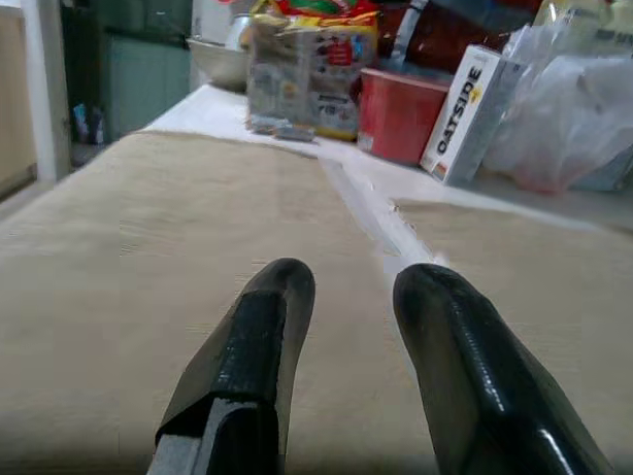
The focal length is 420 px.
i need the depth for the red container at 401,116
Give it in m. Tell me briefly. 0.413 m or so.
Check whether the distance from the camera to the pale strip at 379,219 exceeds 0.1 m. yes
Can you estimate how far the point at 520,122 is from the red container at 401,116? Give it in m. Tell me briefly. Looks like 0.109 m.
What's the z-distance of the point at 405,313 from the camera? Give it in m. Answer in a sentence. That's 0.097 m.
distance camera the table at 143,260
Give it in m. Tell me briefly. Maybe 0.175 m.
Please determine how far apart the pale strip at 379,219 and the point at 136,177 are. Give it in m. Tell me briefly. Around 0.156 m, point to point.
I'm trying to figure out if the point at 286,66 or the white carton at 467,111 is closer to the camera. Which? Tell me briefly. The white carton at 467,111, by the look of it.
